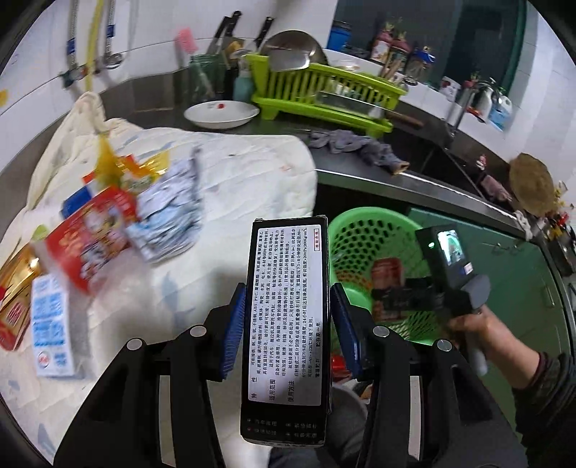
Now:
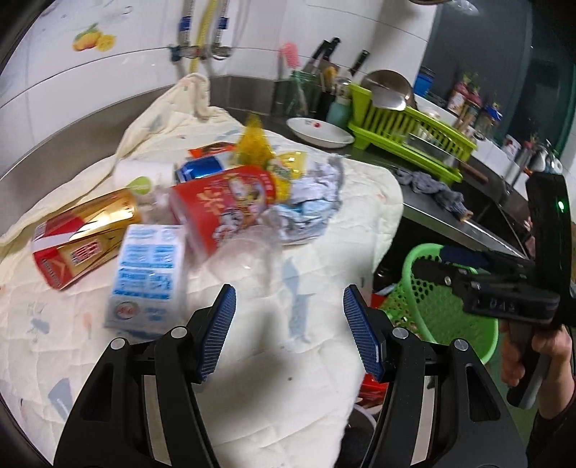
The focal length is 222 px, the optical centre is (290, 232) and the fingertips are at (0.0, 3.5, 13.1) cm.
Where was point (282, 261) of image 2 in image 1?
[158, 279]
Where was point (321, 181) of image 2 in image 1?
[163, 186]
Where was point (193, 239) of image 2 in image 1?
[72, 282]
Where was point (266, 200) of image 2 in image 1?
[126, 221]
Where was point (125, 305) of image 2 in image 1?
[42, 354]
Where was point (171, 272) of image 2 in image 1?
[62, 318]
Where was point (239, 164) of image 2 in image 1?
[102, 189]
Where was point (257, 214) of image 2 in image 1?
[121, 237]
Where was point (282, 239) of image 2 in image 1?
[148, 258]
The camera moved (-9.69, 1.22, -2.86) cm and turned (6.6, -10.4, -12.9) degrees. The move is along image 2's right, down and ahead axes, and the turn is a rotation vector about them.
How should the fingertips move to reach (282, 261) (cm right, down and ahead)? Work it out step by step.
Same point in image 1: (158, 279)
Lens distortion: too large to triangulate
Depth ≈ 24.5 cm
Right of the camera = (x - centre x) * depth / focal length = (282 - 290) * 24.5 / 222 = -0.9 cm
Down from the camera = (y - centre y) * depth / focal length = (261 - 232) * 24.5 / 222 = 3.2 cm
Offset = (right, down, depth) - fingertips = (-0.9, 3.2, 24.5) - (0.0, 3.5, 13.1) = (-0.9, -0.3, 11.4) cm
Is that point where the fingertips would close? no
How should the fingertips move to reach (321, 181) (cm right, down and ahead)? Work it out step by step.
Same point in image 1: (163, 186)
Lens distortion: too large to triangulate
Depth ≈ 21.2 cm
Right of the camera ≈ 3.1 cm
Down from the camera ≈ -5.0 cm
Offset = (right, down, depth) - fingertips = (3.1, -5.0, 21.2) - (0.0, 3.5, 13.1) = (3.1, -8.5, 8.1) cm
Is that point where the fingertips would close? no
